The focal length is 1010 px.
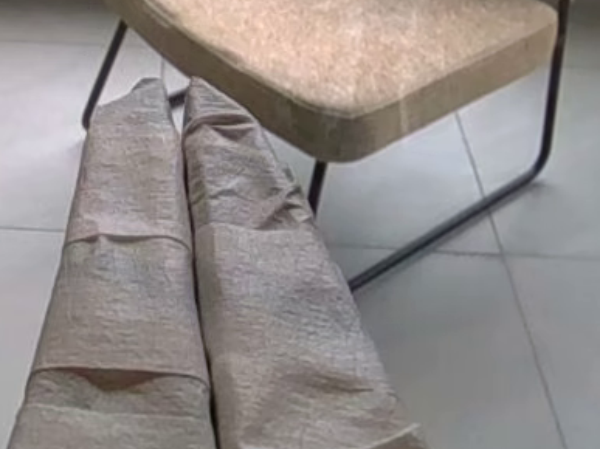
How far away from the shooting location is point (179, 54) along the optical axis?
4.809 ft

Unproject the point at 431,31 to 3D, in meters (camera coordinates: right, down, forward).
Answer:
(0.178, -0.270, 1.485)

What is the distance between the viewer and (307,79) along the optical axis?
137.2 centimetres

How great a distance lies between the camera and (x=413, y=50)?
144.3 centimetres

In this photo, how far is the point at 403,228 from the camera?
1.719 m

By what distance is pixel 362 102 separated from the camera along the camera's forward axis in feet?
4.375

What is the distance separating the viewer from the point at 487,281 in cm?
166.3

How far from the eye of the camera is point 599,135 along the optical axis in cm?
194.7

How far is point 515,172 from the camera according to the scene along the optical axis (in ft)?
6.096

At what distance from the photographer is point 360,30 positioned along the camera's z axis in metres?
1.474
